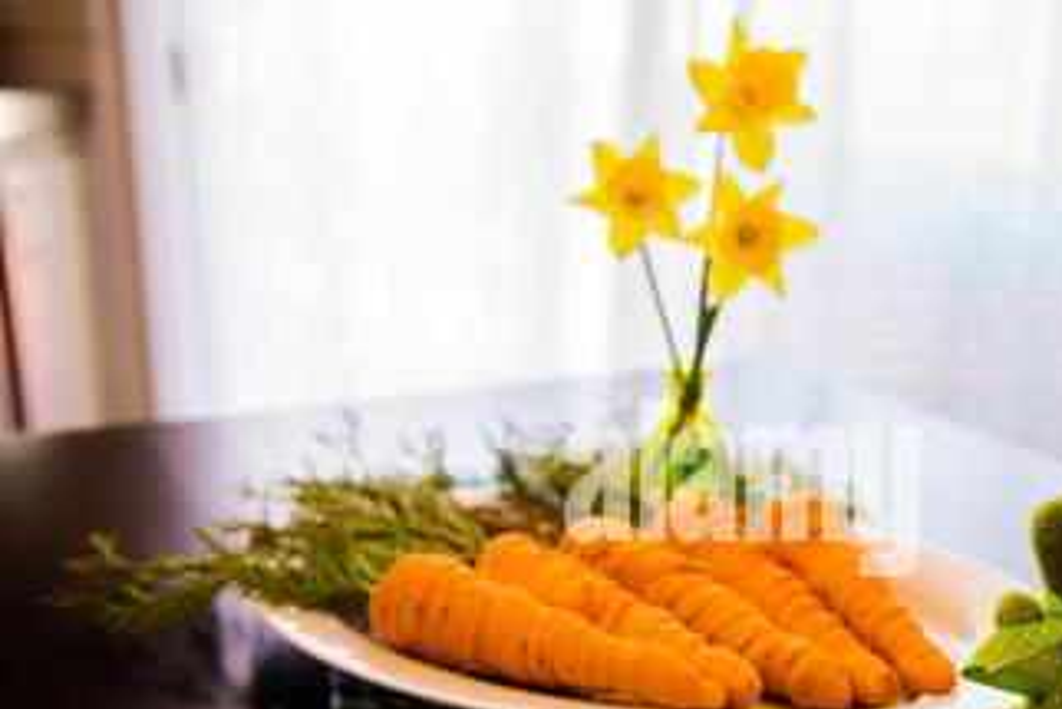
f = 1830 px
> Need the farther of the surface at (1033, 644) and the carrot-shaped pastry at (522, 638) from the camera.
carrot-shaped pastry at (522, 638)
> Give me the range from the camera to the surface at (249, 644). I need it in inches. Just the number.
34.0
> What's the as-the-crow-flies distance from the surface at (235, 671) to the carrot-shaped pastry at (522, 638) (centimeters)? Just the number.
14.3
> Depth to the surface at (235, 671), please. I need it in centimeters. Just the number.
83.2
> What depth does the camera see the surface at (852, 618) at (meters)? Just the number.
0.833
